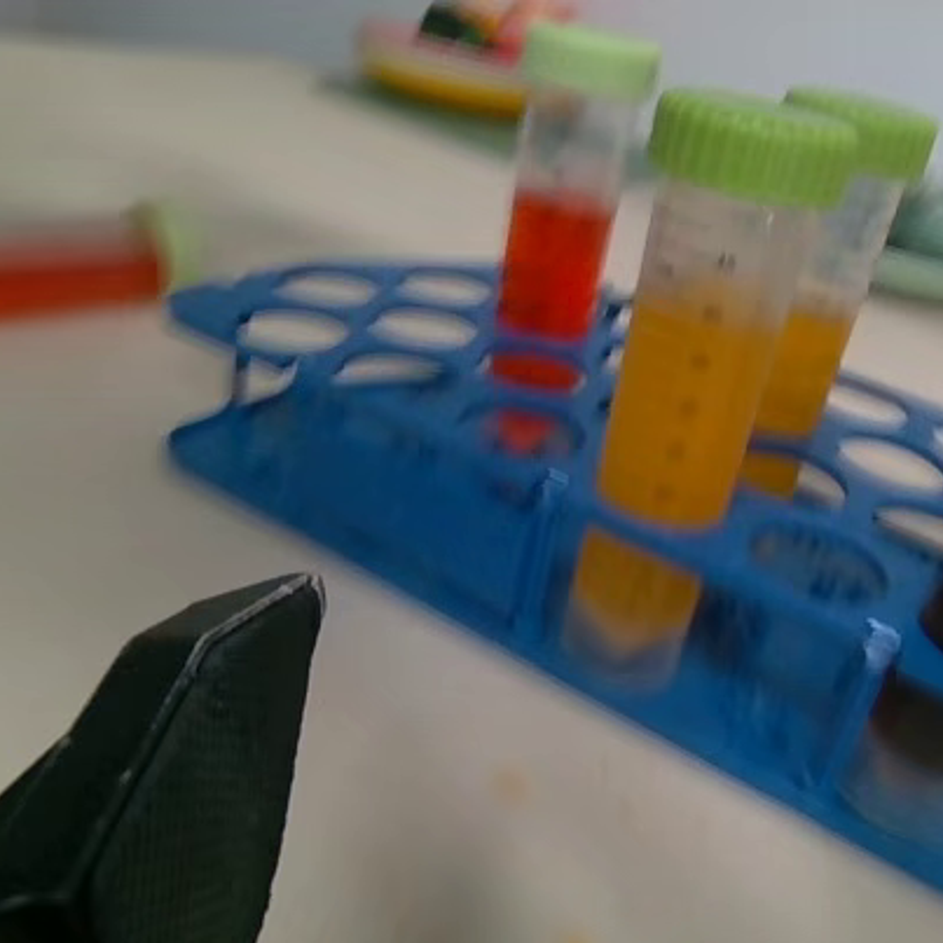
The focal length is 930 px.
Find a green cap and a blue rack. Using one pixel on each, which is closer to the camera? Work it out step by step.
Green cap: pixel (742, 146), depth ≈ 14.3 cm
Blue rack: pixel (359, 434), depth ≈ 20.7 cm
Compare the depths: 14.3 < 20.7
Answer: green cap
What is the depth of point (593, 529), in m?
0.189
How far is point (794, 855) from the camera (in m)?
0.179
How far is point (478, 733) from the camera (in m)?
0.190
